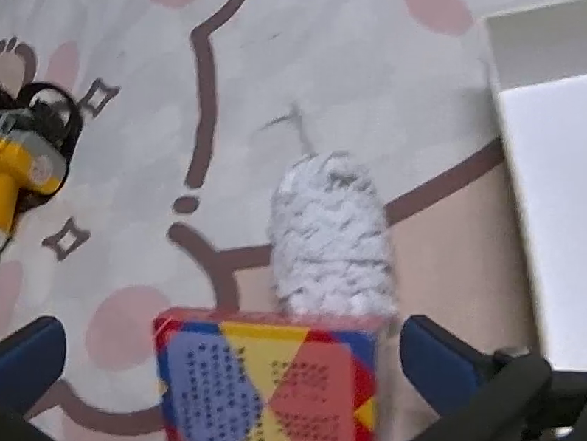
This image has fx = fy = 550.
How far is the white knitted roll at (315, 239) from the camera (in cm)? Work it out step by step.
True size ≈ 4.6 cm
Opposite edges: (271, 244), (387, 233)
Size in pixels = √((387 - 271)² + (244 - 233)²) = 117 px
Depth = focal length × true size / size in pixels = 550 × 4.6 / 117 = 21.6 cm
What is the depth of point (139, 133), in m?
0.320
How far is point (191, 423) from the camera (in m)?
0.205
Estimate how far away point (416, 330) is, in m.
0.129
